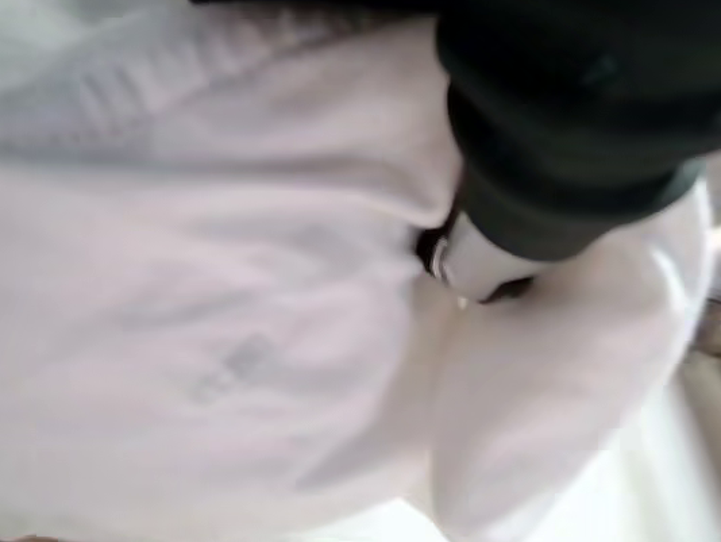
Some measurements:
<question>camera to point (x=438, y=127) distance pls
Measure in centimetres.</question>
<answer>8.1</answer>
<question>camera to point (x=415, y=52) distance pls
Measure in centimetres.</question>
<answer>7.2</answer>
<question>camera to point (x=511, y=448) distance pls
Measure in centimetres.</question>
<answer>10.3</answer>
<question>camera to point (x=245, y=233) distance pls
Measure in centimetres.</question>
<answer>9.7</answer>
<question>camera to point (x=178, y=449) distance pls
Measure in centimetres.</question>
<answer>11.9</answer>
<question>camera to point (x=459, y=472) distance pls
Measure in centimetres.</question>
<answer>11.6</answer>
